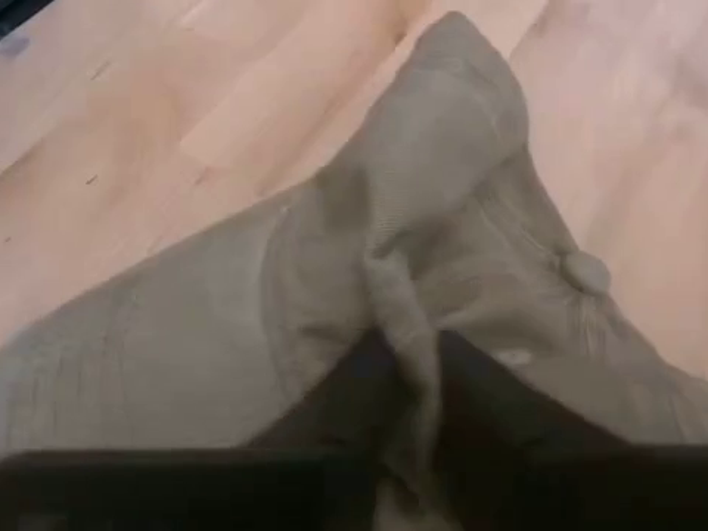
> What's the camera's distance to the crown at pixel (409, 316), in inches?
The crown at pixel (409, 316) has a depth from the camera of 4.2 inches.
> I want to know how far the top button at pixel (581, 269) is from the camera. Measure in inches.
In camera coordinates, the top button at pixel (581, 269) has a depth of 6.2 inches.
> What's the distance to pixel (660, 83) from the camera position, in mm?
In camera coordinates, pixel (660, 83) has a depth of 210 millimeters.
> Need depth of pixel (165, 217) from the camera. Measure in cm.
From where the picture was taken, pixel (165, 217) is about 18.1 centimeters away.
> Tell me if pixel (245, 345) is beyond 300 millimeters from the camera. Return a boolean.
false
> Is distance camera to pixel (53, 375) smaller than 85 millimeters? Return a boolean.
false
